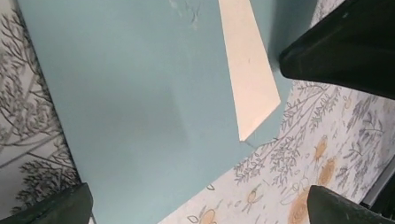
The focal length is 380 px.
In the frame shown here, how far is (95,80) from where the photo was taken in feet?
0.465

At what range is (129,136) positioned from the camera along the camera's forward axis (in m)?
0.160

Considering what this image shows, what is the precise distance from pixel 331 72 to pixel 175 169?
0.316 feet

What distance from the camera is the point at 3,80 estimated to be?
119mm

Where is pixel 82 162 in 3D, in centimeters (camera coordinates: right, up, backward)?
(-4.5, -2.0, -14.7)

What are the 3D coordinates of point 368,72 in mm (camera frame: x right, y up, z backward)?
(87, 19, -195)

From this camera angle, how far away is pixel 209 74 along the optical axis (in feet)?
0.608

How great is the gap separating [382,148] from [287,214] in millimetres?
204

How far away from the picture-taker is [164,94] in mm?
168

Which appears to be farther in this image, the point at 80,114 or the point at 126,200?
the point at 126,200

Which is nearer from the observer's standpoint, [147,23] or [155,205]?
[147,23]

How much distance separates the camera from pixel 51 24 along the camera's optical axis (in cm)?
12.5

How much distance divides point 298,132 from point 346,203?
158mm

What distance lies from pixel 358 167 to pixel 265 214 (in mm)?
172

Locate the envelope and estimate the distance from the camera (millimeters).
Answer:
(132,80), 154 millimeters

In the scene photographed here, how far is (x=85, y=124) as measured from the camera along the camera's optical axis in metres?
0.144

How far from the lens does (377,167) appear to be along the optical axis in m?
0.441
